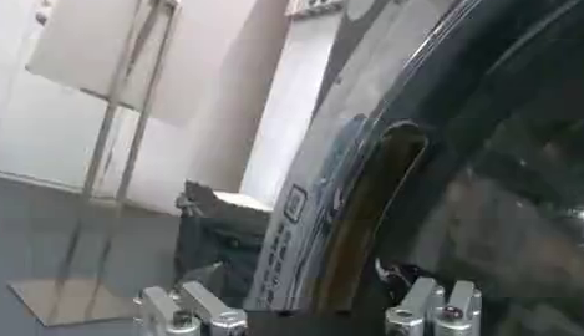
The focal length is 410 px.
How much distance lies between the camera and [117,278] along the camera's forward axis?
152.1cm

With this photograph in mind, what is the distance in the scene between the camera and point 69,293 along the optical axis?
1280 mm

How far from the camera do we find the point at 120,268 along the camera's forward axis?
1.628 meters

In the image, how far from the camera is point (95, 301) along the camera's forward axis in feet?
4.221

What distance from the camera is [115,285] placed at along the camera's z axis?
145.0cm

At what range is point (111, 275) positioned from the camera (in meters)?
1.531
